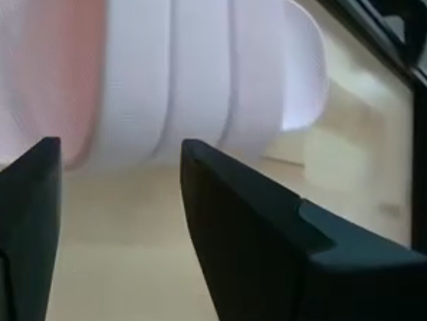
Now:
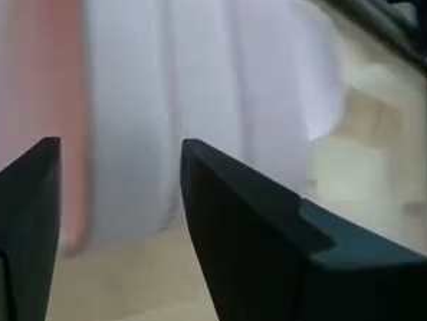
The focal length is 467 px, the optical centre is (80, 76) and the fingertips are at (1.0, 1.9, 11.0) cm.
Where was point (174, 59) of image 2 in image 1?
[177, 22]
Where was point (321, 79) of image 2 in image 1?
[306, 71]
